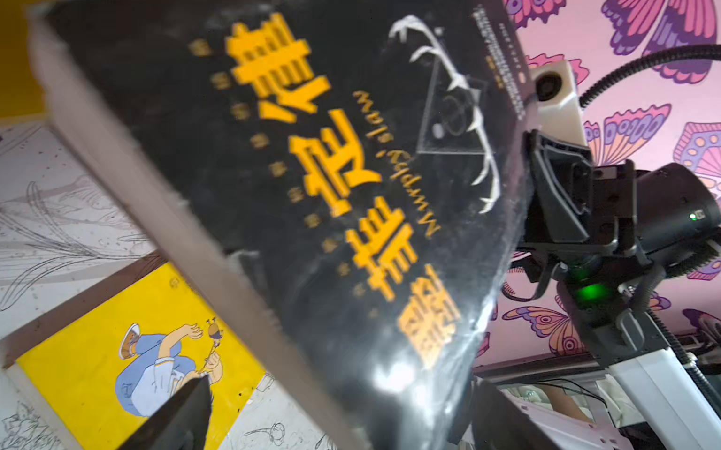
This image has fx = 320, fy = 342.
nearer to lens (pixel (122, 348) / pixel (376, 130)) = pixel (376, 130)
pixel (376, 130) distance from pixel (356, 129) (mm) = 8
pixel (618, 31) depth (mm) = 511
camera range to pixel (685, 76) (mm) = 514
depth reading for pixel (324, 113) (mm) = 75
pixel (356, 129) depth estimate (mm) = 82
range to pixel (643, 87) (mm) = 529
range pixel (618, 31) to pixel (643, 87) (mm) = 93
